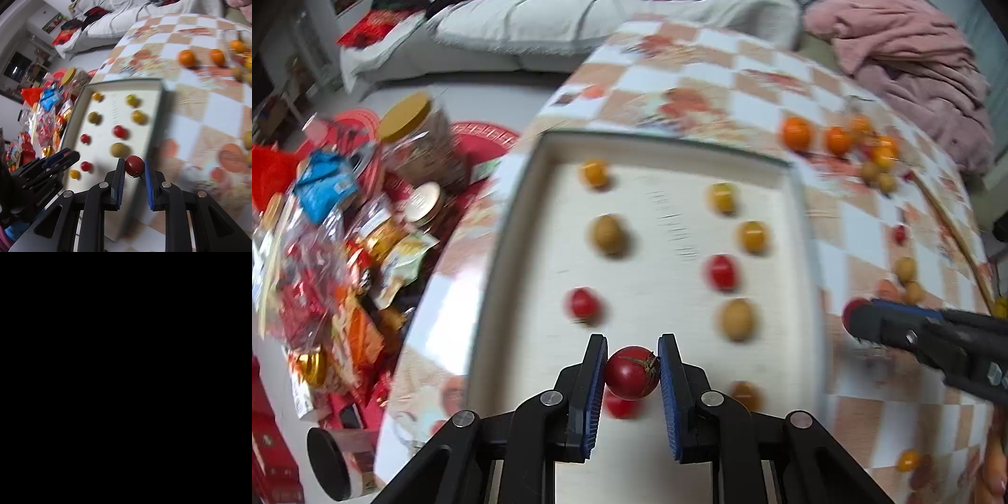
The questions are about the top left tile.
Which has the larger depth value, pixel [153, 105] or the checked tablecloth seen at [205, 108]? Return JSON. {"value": "pixel [153, 105]"}
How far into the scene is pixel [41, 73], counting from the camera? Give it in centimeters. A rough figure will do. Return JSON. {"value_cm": 388}
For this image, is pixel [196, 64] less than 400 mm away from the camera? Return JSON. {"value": true}
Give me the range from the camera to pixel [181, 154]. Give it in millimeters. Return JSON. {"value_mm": 159}
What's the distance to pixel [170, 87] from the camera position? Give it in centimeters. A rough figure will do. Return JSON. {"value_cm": 20}
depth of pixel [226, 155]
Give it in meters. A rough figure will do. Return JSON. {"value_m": 0.12}
